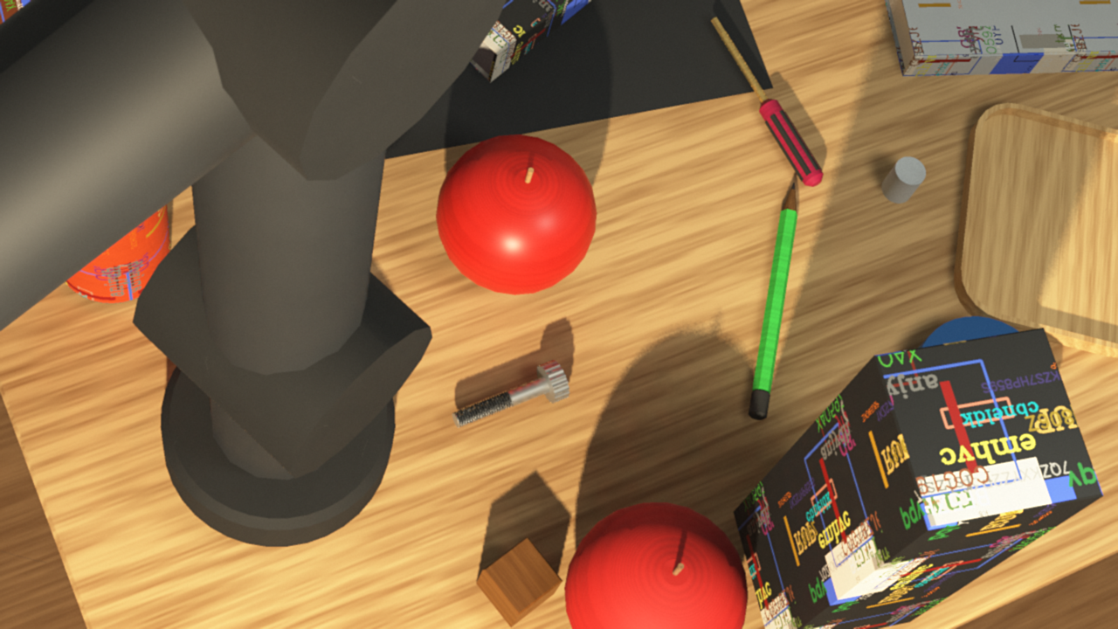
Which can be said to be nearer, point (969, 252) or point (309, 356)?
point (309, 356)

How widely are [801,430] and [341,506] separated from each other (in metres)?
0.231

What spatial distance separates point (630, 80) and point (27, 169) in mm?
518

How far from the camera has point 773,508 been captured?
2.483ft

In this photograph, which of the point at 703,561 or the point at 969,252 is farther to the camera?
the point at 969,252

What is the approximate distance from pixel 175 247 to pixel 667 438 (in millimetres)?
280

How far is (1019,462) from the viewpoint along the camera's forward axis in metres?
0.622

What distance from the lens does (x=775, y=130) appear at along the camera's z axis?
35.02 inches

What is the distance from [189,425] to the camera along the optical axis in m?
0.748

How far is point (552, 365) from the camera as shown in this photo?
80.7 centimetres

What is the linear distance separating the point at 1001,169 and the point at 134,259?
0.451m

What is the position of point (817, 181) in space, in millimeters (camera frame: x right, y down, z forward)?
(132, -68, 880)

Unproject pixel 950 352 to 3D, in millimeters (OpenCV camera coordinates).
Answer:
(145, 14, 635)

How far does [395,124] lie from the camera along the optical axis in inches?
17.78

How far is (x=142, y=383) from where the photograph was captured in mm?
788

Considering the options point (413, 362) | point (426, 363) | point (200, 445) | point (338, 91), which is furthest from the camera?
point (426, 363)

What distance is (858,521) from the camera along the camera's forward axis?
667mm
